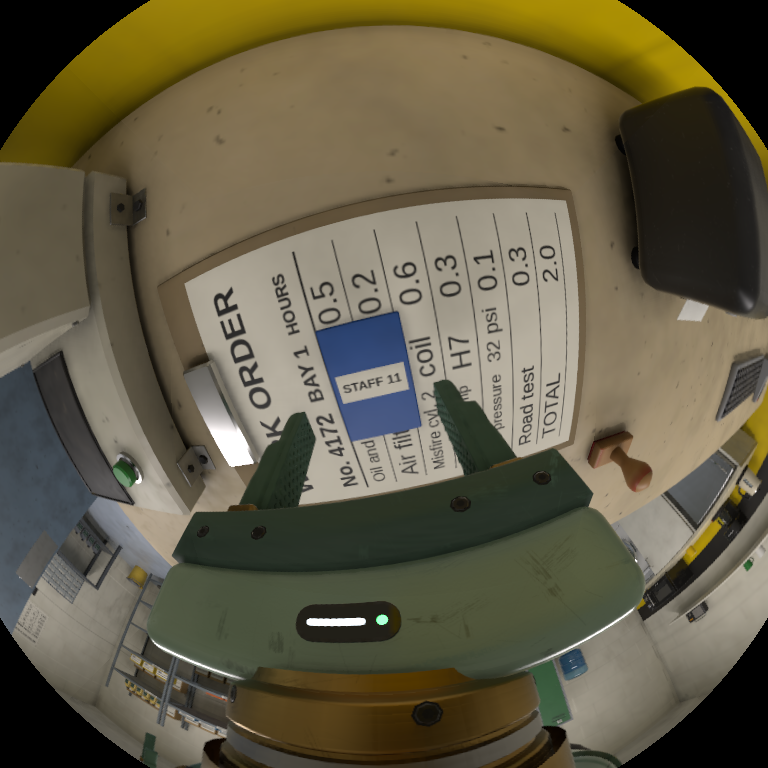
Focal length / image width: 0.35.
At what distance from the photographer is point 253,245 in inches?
5.60

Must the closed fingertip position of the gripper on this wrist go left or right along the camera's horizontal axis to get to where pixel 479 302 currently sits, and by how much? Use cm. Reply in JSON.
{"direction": "right", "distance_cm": 6.9}

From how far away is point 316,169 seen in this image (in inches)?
5.07

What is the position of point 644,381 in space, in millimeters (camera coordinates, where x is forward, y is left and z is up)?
(202, -289, 3)

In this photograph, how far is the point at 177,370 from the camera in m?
0.175

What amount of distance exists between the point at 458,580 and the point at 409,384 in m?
0.148

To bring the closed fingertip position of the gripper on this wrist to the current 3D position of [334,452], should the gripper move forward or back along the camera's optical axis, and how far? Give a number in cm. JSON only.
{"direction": "forward", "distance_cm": 5.3}

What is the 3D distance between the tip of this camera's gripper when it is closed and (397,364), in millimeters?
40

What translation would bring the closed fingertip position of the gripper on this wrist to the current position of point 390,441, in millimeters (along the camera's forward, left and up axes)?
(51, -12, -28)

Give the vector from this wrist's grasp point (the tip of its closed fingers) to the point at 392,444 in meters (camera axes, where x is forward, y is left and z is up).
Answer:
(0.052, -0.013, -0.030)

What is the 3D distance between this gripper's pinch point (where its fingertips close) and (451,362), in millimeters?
67

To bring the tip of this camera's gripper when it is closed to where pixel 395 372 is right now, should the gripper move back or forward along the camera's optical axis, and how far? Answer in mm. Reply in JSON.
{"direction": "forward", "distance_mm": 26}

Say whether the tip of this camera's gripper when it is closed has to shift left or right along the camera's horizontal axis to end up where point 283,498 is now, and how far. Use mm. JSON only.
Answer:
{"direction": "left", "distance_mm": 33}

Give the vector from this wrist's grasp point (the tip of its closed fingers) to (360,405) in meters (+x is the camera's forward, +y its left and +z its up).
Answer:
(0.035, 0.009, 0.001)

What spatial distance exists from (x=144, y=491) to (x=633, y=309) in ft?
1.586

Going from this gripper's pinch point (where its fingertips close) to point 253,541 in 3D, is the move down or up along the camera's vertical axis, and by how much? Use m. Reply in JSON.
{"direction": "down", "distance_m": 0.023}

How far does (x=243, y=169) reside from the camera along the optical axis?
123 millimetres

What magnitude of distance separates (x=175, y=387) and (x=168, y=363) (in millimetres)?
22

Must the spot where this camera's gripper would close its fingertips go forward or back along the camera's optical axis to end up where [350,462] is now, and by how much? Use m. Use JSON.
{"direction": "forward", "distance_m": 0.057}

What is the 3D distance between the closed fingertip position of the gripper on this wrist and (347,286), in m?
0.077
